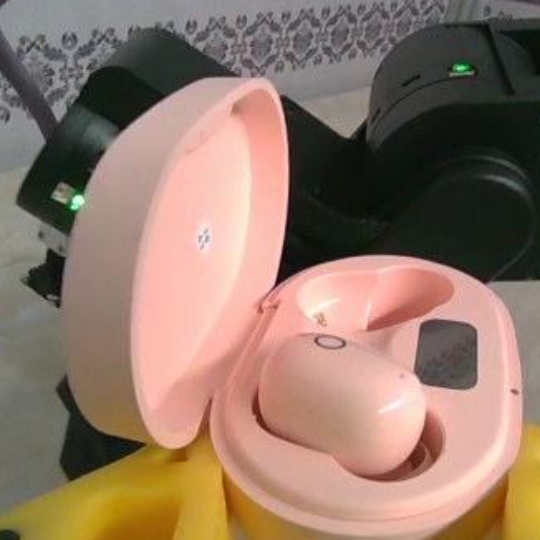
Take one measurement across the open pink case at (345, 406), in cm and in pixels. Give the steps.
Actual size ≈ 5.8 cm
Endpoints: (94, 174), (483, 534)
Size in the image = sqrt((483 - 94)^2 + (534 - 174)^2) = 530 px
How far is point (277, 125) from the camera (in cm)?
10.6
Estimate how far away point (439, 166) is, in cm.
16.3
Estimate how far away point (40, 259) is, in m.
0.460
